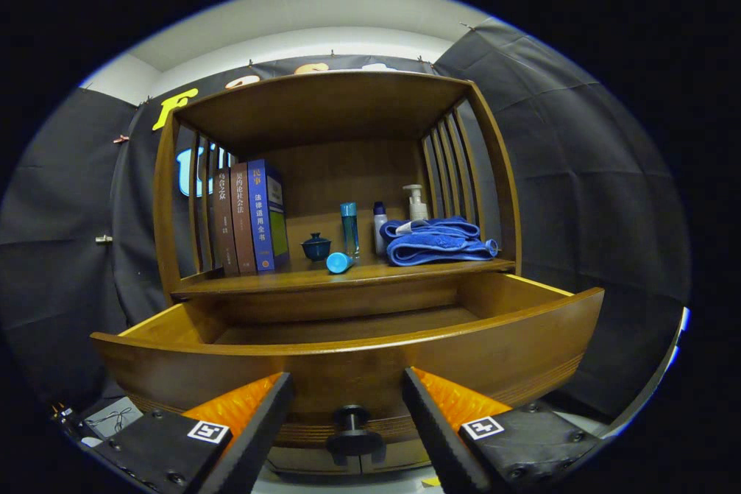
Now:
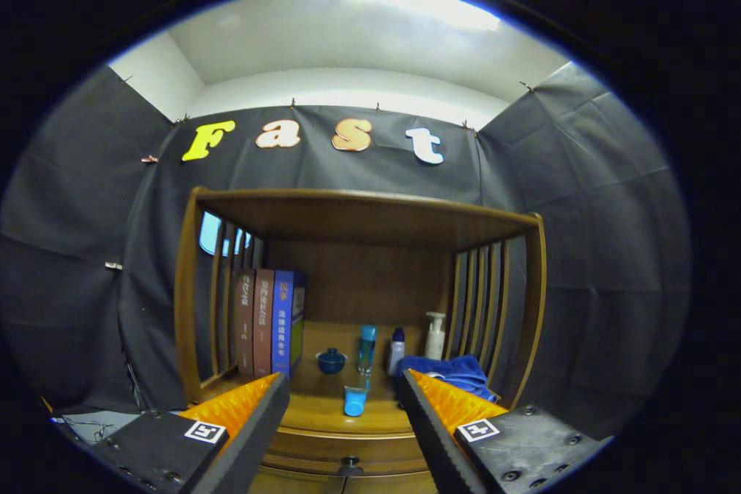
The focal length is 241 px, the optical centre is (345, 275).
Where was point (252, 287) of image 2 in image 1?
[227, 182]
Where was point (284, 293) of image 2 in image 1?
[258, 178]
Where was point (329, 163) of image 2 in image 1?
hidden
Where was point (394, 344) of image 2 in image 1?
[377, 218]
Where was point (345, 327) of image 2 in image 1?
[326, 217]
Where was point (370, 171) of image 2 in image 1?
hidden
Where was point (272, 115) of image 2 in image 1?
[232, 75]
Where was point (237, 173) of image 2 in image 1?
hidden
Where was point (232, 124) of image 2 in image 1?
[195, 90]
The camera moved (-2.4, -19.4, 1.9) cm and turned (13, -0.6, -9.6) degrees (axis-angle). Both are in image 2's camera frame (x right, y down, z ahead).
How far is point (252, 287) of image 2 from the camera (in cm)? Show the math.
Match in image 1: (227, 182)
Lens distortion: too large to triangulate
Estimated depth ≈ 47.0 cm
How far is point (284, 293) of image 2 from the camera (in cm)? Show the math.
Match in image 1: (258, 178)
Lens distortion: too large to triangulate
Estimated depth ≈ 47.4 cm
